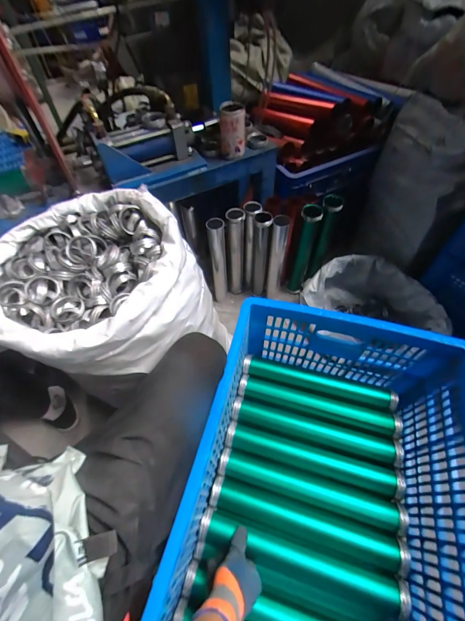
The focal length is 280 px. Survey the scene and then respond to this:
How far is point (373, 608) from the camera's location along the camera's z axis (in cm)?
49.2

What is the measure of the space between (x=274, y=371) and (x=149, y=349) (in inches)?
13.44

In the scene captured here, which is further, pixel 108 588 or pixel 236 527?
pixel 236 527

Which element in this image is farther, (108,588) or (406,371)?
(406,371)

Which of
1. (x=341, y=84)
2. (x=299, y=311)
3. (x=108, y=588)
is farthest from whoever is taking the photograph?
(x=341, y=84)

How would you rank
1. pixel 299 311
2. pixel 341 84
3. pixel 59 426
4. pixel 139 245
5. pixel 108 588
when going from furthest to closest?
pixel 341 84 > pixel 59 426 > pixel 299 311 > pixel 139 245 > pixel 108 588

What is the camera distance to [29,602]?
0.217 metres

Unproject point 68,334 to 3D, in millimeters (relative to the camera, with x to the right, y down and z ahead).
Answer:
(-253, 37, 426)

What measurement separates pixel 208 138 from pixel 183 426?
71.7 centimetres

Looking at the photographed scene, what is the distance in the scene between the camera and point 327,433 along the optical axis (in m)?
0.632

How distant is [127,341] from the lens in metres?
0.454

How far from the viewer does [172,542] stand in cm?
40.0

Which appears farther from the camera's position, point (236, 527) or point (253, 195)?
point (253, 195)

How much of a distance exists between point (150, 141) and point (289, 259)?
583 mm

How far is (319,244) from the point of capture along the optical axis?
97.0 centimetres

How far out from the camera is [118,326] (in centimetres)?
42.7

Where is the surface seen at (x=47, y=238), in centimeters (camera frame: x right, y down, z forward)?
(-40.9, -15.9, 60.6)

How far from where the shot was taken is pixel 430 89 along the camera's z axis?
29.96 inches

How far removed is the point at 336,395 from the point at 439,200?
2.048ft

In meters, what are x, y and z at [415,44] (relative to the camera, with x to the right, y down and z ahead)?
(0.558, -0.810, 0.886)

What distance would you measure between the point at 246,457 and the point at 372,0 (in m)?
1.557

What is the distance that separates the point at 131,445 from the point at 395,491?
0.522 metres

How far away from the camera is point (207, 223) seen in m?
0.804
